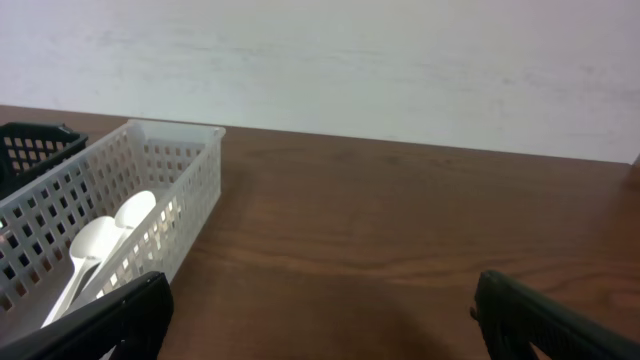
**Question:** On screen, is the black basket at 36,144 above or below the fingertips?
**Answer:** Above

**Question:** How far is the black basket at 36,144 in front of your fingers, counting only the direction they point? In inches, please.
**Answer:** 10.9 in

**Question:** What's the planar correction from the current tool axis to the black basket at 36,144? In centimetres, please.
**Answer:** 32.3 cm left, 4.6 cm down

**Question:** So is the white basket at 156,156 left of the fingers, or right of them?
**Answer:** Left

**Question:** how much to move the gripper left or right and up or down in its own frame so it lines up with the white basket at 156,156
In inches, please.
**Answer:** 7.9 in left, 2.8 in down

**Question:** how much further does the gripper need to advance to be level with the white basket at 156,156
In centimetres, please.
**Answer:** 30.3 cm

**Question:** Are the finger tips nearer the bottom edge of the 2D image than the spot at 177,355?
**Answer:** No

